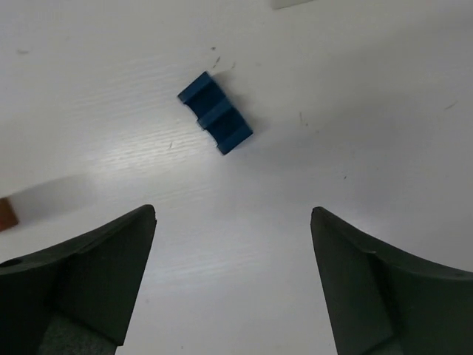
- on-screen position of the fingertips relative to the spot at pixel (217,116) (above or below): Below
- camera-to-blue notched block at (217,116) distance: 8.9 inches
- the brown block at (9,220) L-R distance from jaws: 8.6 inches left
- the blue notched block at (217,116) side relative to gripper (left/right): Left
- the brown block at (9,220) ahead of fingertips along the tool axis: 2.4 inches
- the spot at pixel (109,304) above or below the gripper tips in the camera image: Below
